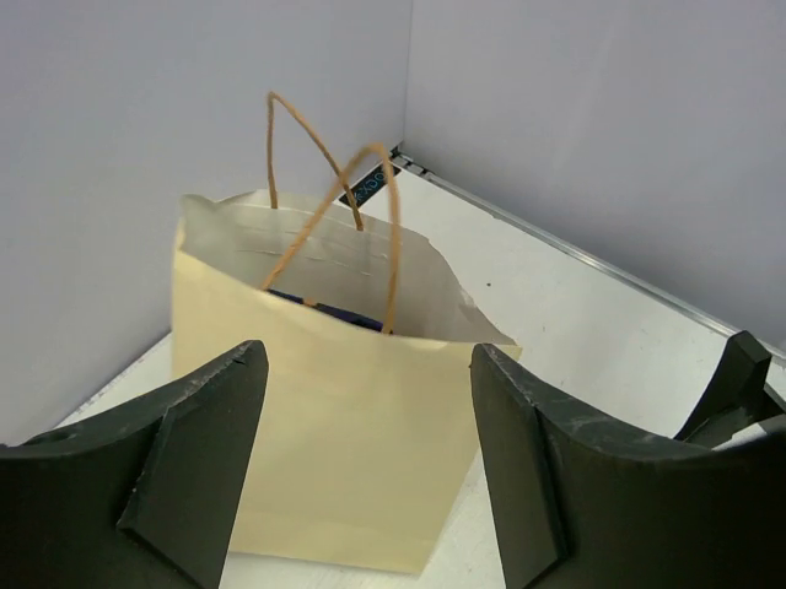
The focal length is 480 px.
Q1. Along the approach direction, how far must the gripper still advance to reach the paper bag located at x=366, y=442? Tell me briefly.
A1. Looks like 4.5 cm.

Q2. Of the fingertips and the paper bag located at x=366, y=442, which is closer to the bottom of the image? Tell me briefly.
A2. The paper bag located at x=366, y=442 is nearer the bottom of the image than the fingertips.

